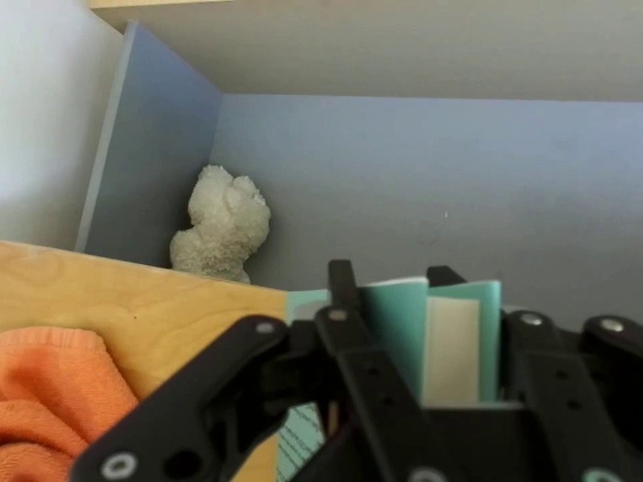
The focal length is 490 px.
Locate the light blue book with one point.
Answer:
(398,328)

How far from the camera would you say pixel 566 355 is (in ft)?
0.34

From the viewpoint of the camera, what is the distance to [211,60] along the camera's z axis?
51.5 cm

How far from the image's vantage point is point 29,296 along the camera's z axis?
1.132ft

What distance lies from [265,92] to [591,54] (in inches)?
12.99

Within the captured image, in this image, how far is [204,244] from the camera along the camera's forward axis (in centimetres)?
48.9

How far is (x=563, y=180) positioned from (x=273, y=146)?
30.0 cm

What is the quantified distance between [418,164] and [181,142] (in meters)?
0.26

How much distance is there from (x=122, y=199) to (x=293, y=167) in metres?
0.19

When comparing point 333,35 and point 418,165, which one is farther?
point 418,165

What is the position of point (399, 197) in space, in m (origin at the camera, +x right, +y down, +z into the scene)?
(0.079, -0.044, 0.507)

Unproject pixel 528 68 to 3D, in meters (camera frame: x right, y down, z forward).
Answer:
(0.173, -0.145, 0.421)

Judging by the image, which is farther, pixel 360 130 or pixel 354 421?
pixel 360 130

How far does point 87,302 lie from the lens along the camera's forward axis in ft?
1.07

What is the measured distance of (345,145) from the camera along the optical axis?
53.4 cm

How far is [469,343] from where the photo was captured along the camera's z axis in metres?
0.13

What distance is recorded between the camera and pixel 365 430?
8.0cm
